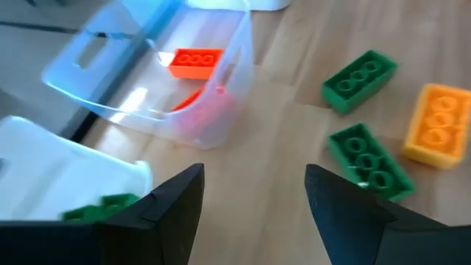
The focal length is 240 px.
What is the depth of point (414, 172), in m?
0.190
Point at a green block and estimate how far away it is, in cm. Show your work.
Pixel: (362, 78)
Edge pixels: (329, 103), (388, 59)
Size in the image = √((388 - 329)² + (103 - 59)²) = 74 px
Real size ≈ 6.7 cm
Distance from the camera = focal length × real size / size in the image = 240 × 6.7 / 74 = 21.7 cm
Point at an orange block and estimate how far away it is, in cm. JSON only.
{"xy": [436, 140], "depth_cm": 17.9}
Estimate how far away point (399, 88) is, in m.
0.229
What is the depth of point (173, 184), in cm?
8.1
